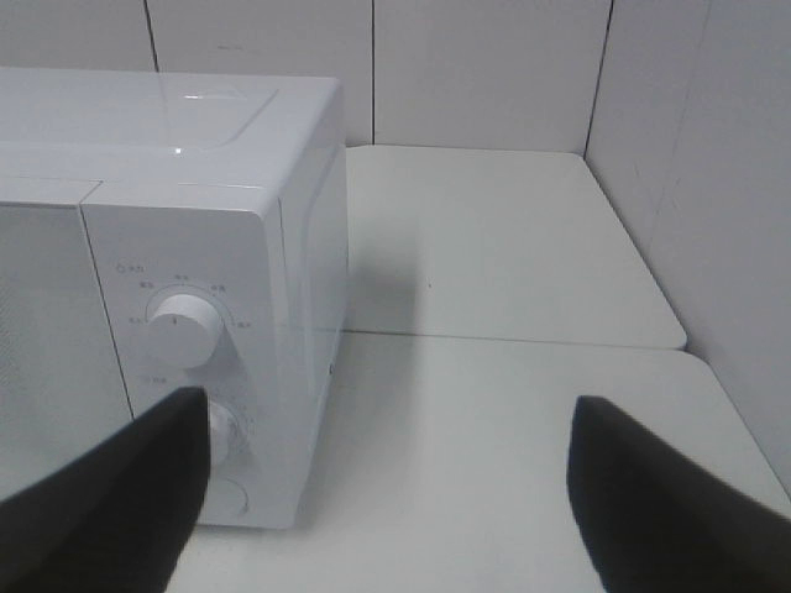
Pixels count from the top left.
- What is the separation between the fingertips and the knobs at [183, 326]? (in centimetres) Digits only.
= 22.6
